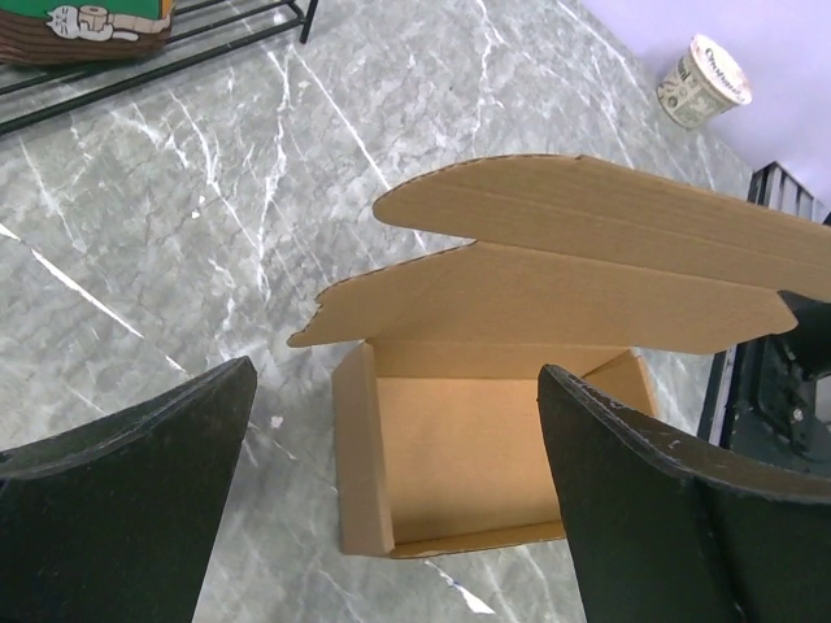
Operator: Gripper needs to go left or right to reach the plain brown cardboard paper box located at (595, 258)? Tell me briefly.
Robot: Looks like right.
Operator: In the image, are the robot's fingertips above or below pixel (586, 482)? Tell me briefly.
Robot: In the image, the robot's fingertips are above pixel (586, 482).
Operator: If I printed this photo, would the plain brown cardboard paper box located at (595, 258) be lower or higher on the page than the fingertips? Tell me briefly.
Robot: The plain brown cardboard paper box located at (595, 258) is higher in the photo.
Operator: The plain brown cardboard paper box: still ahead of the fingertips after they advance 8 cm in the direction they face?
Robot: no
